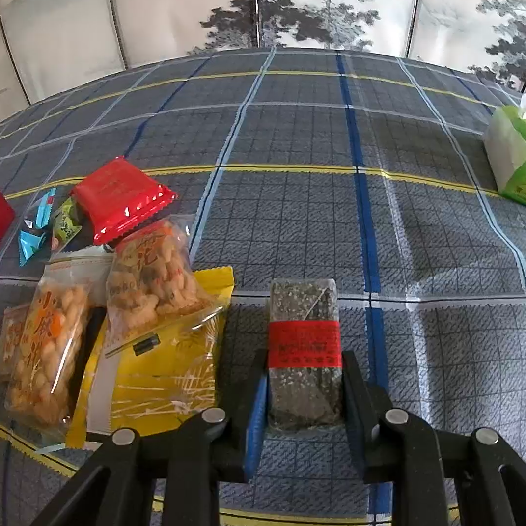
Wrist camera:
How big is the red label at (297, 343) along its longest side?
Answer: 1.0 inches
